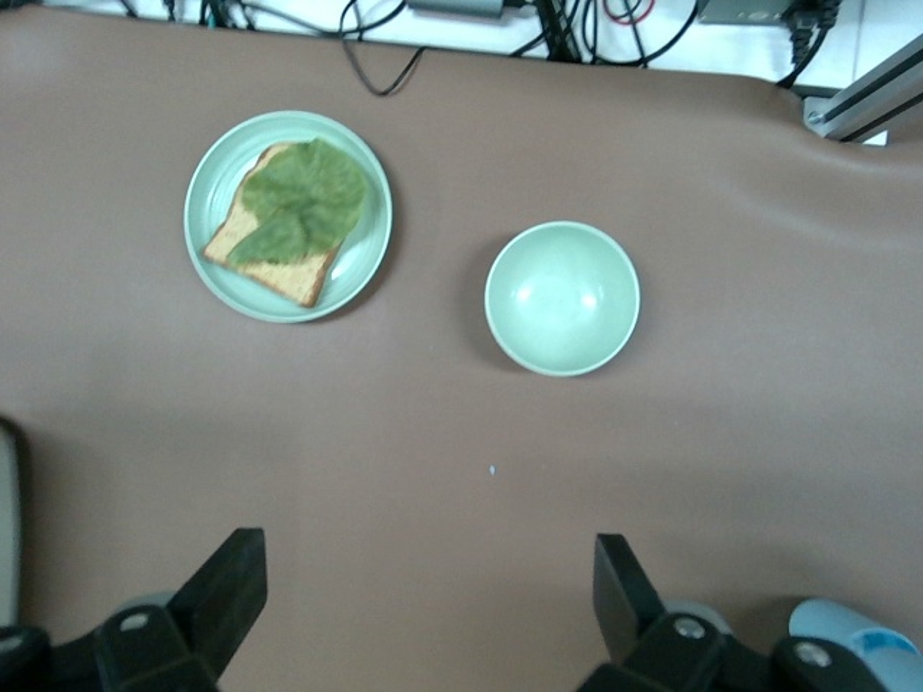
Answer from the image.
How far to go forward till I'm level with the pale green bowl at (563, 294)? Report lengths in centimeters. Approx. 37.8 cm.
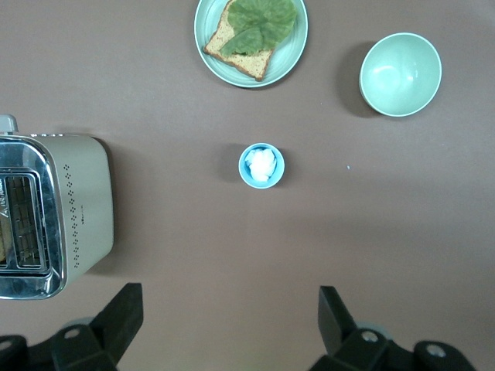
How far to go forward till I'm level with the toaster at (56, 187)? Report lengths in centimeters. Approx. 26.8 cm.
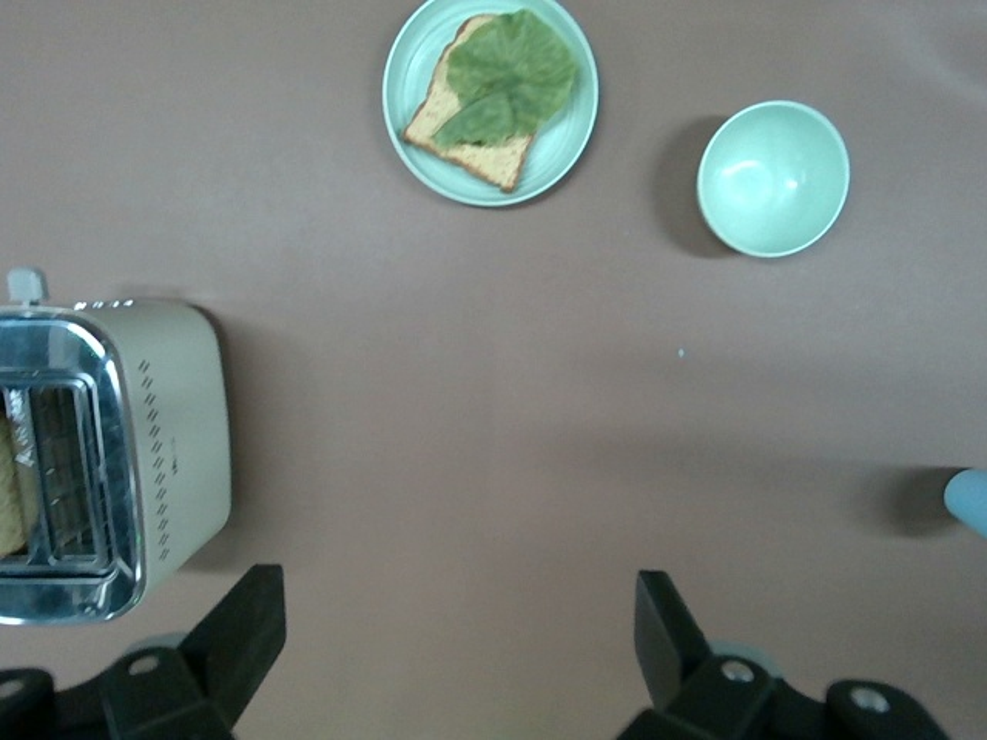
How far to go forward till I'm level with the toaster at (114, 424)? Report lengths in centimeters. Approx. 28.2 cm.
